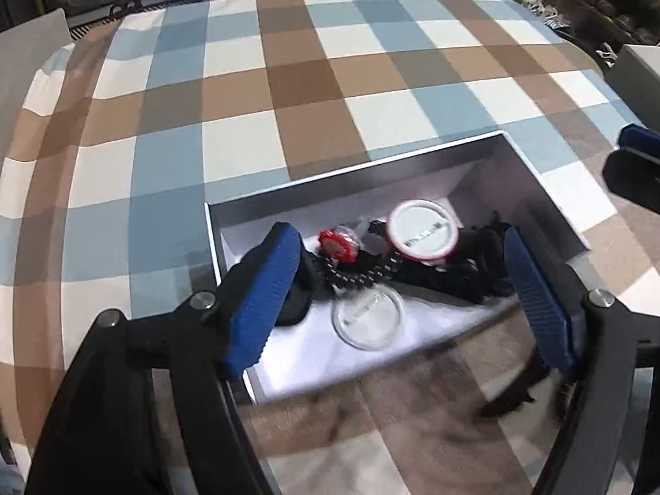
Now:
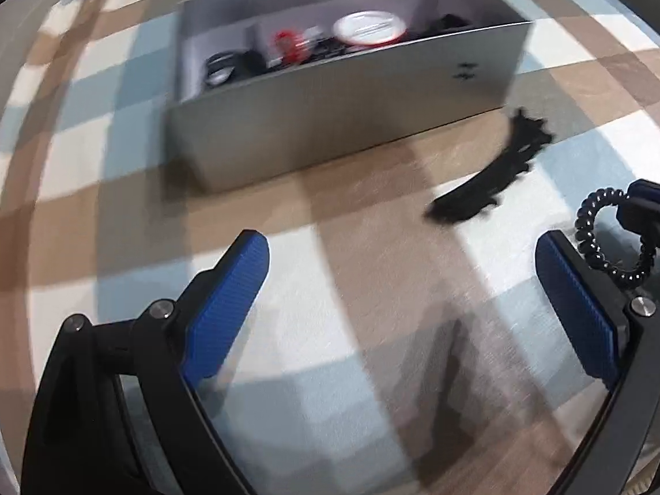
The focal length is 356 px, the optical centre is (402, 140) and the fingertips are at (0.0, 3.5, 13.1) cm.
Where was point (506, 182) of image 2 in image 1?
[540, 375]
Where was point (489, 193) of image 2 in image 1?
[527, 388]
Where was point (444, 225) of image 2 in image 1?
[490, 421]
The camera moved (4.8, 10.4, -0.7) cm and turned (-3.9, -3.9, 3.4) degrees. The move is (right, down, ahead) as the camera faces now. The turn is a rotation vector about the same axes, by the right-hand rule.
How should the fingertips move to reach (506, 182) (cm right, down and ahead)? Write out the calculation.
Same point in image 1: (540, 375)
Lens distortion: too large to triangulate
Depth by eye ≈ 17.6 cm
Right of the camera ≈ 5.3 cm
Down from the camera ≈ 2.2 cm
From the fingertips = (right, down, depth) - fingertips = (5.3, 2.2, 17.6) - (0.0, 3.5, 13.1) = (5.3, -1.3, 4.5) cm
Between the fingers? no
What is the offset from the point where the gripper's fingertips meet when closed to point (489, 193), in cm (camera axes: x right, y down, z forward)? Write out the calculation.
Same point in image 1: (527, 388)
Lens distortion: too large to triangulate
Depth by eye ≈ 16.9 cm
Right of the camera ≈ 4.3 cm
Down from the camera ≈ 2.6 cm
From the fingertips = (right, down, depth) - fingertips = (4.3, 2.6, 16.9) - (0.0, 3.5, 13.1) = (4.3, -0.9, 3.8) cm
Between the fingers? no
